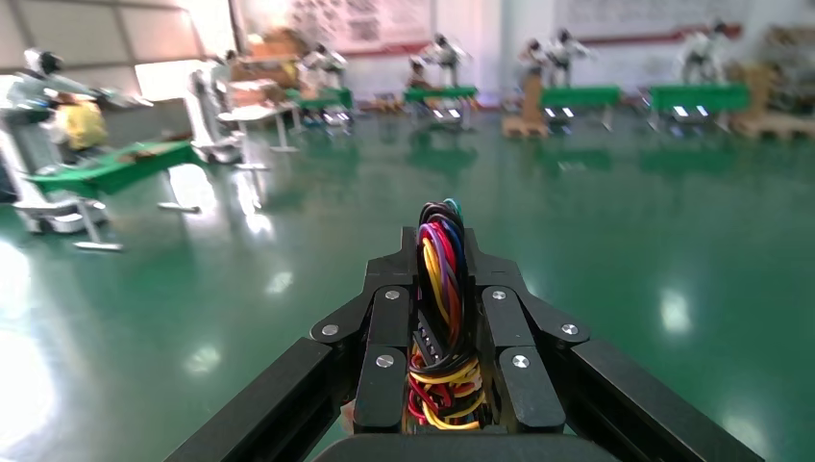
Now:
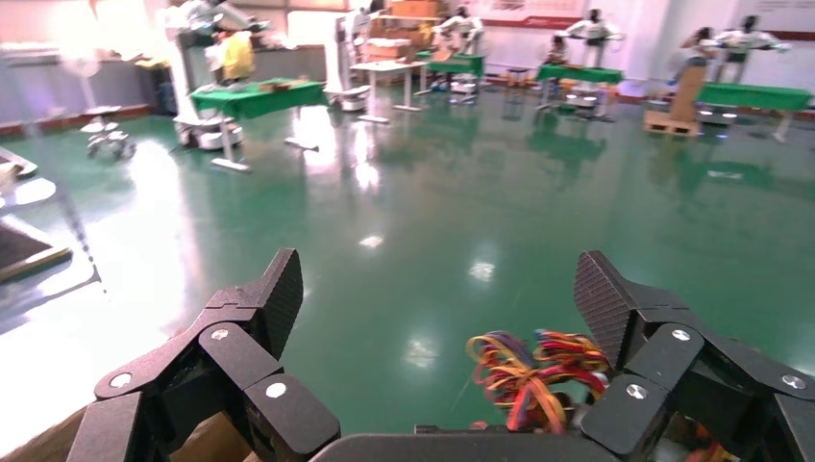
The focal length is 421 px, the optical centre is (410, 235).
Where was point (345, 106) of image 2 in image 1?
[219, 157]
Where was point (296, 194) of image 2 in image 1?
[182, 262]
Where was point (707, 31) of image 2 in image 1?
[536, 43]
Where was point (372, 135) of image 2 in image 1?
[254, 184]
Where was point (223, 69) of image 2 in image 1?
[68, 140]
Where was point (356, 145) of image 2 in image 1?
[239, 198]
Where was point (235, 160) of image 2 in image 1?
[103, 239]
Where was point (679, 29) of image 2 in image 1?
[514, 42]
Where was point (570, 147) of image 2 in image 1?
[446, 159]
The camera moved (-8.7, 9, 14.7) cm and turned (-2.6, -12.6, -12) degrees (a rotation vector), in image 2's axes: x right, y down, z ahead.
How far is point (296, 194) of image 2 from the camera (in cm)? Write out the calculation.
Match in image 1: (182, 262)
Lens distortion: small
Without the rotation = (182, 262) rotated by (2.6, 12.6, 12) degrees = (291, 207)
Shift in y = 207 - 194 = 13 px
Pixels from centre = 207 - 235 = -28 px
Depth = (focal length * move down - pixels from centre * move ahead) / shift = (421 * 9 - (-28) * 14.7) / 13 = (3789 - (-411.6)) / 13 = 4200.6 / 13 = 323.1 cm
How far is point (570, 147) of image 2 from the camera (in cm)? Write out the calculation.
Match in image 1: (446, 159)
Lens distortion: small
Without the rotation = (446, 159) rotated by (2.6, 12.6, 12) degrees = (561, 155)
Shift in x = 561 - 570 = -9 px, too small to triangulate
Depth by eye ~ 437.0 cm
